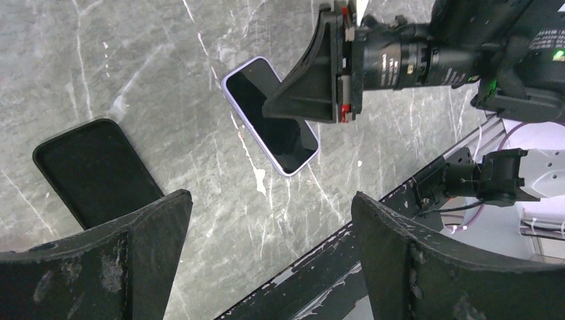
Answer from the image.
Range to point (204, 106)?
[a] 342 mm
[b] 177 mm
a
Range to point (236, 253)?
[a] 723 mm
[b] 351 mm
b
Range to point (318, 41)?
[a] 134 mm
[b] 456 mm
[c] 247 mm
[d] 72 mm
c
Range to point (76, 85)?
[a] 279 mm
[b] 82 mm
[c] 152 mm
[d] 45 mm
a
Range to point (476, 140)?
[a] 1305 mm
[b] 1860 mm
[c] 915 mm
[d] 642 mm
d
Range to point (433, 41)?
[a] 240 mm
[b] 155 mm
a
